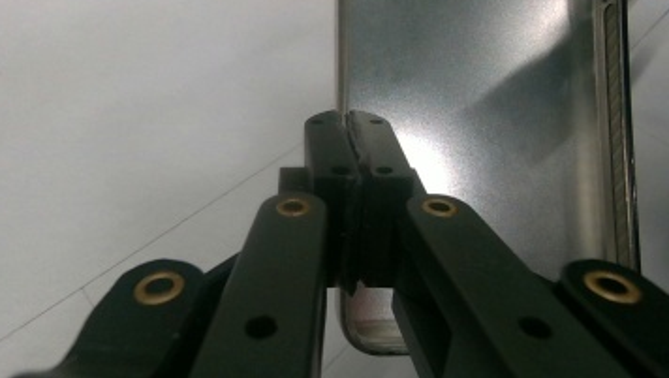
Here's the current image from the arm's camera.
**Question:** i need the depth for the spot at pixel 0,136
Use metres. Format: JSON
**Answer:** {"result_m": 0.20}

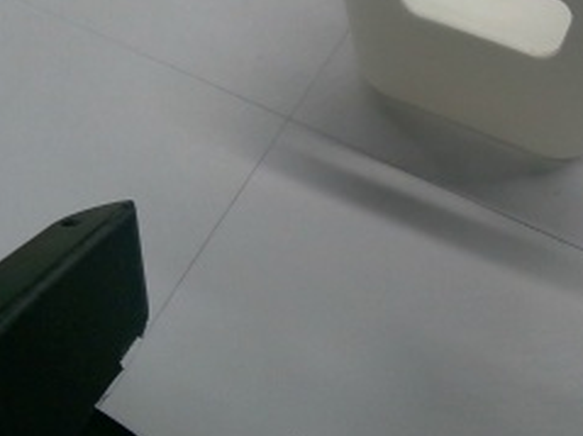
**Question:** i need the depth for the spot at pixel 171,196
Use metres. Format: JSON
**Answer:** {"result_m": 0.19}

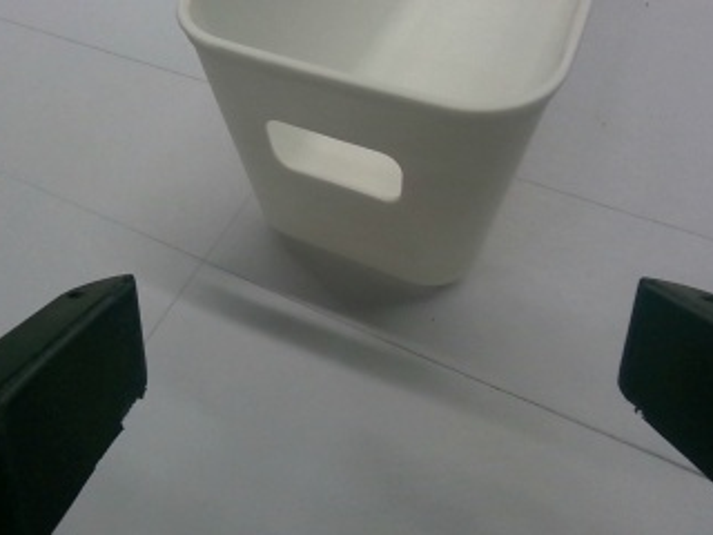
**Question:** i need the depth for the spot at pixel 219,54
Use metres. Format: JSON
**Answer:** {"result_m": 0.12}

